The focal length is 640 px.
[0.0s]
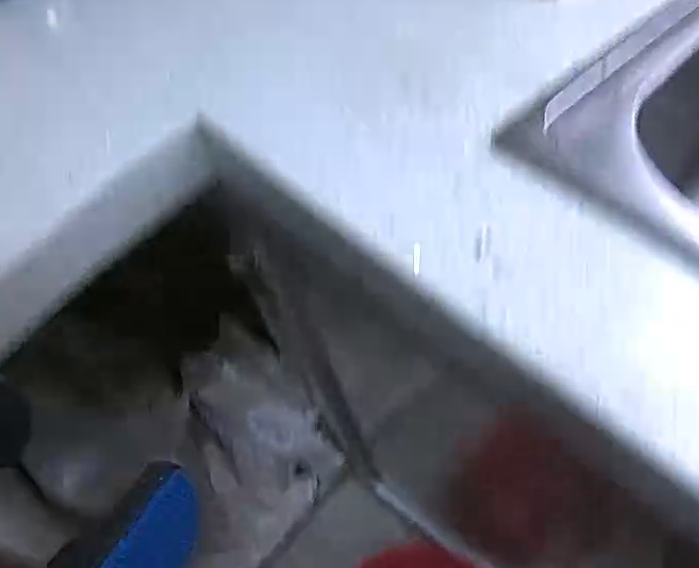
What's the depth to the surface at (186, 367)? 71.9 cm
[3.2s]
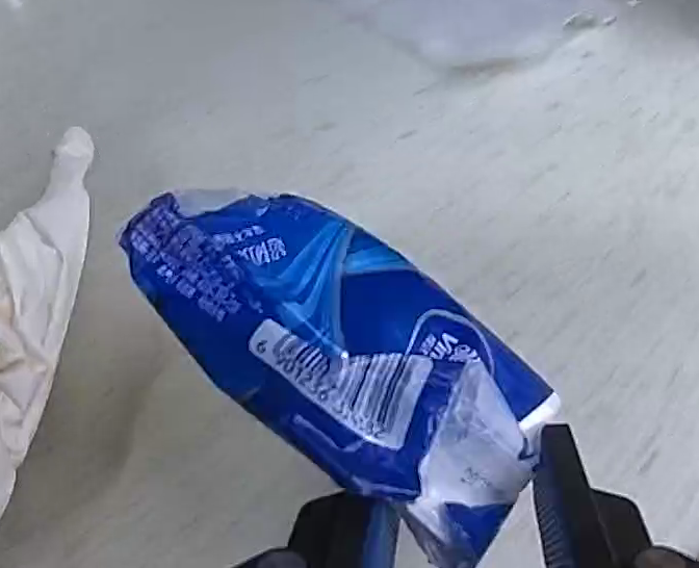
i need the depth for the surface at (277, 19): 32.3 cm
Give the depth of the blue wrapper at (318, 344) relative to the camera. 10.6 cm
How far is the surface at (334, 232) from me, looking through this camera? 11.8 cm
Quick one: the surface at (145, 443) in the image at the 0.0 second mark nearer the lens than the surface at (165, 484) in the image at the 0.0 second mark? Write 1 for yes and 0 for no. 0
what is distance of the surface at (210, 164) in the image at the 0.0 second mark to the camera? 36.6 cm
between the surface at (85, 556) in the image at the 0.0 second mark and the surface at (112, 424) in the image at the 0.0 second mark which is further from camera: the surface at (112, 424) in the image at the 0.0 second mark
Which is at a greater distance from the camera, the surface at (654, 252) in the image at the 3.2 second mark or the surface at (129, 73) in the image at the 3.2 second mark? the surface at (129, 73) in the image at the 3.2 second mark
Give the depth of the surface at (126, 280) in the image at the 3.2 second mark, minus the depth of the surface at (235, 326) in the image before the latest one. -47.7 cm
